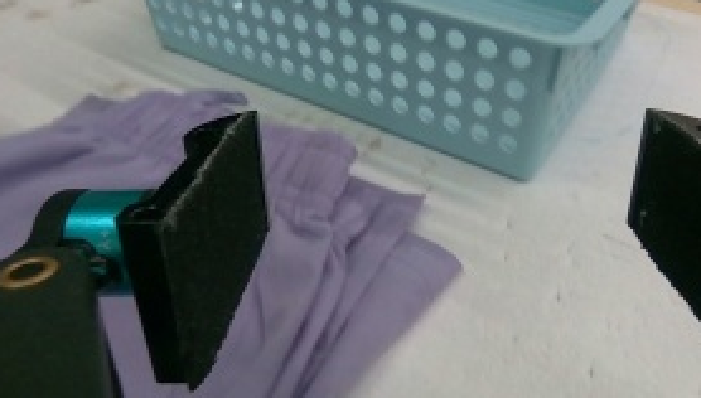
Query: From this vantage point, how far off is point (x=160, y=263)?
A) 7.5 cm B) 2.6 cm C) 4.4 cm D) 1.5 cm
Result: A) 7.5 cm
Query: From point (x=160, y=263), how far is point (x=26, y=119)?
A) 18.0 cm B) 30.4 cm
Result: B) 30.4 cm
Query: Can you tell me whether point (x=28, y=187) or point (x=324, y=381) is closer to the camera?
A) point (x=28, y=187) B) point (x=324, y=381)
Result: B) point (x=324, y=381)
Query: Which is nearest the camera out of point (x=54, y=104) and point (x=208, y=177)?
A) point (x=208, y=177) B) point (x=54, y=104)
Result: A) point (x=208, y=177)
